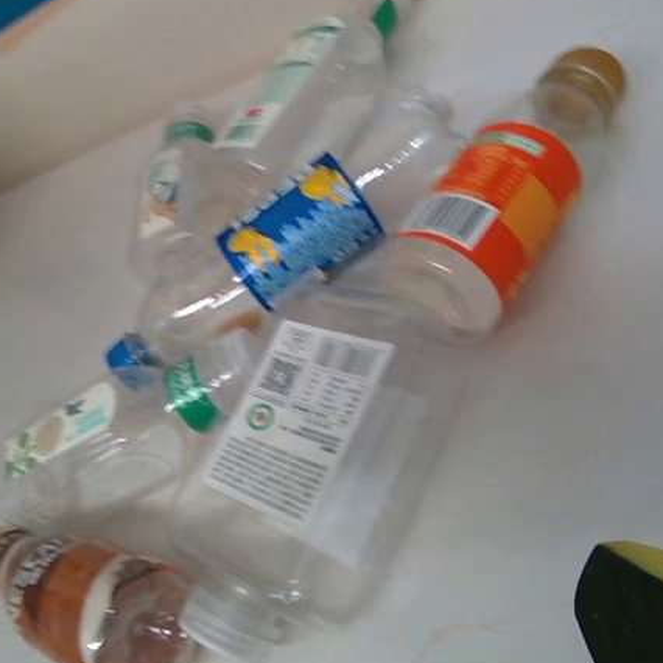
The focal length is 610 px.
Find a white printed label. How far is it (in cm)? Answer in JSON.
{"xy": [313, 444], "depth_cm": 24.9}
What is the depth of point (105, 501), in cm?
33.2
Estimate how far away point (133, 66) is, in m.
0.535
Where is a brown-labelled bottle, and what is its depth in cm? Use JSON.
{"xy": [95, 613], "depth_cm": 24.6}
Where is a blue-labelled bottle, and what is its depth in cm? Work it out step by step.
Pixel: (298, 234)
Opposite edges: (147, 348), (449, 117)
Apparent span = sqrt((449 - 147)^2 + (348 - 117)^2) = 380 px
True span ≈ 20.5 cm
Distance = focal length * true span / apparent span = 610 * 20.5 / 380 = 32.9 cm
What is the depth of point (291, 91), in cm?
36.0
